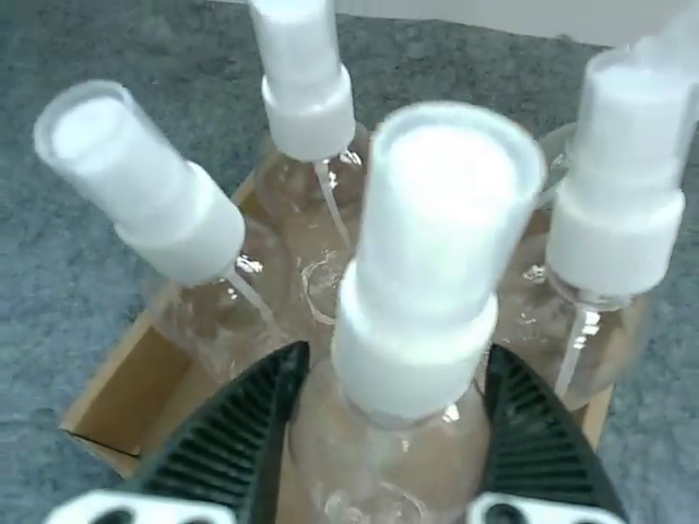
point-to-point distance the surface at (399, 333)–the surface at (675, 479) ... 17.3 centimeters
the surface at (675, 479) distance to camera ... 18.1 centimeters
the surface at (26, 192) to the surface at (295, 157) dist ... 20.6 centimeters
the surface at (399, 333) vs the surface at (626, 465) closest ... The surface at (399, 333)
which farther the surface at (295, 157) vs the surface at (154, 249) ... The surface at (295, 157)
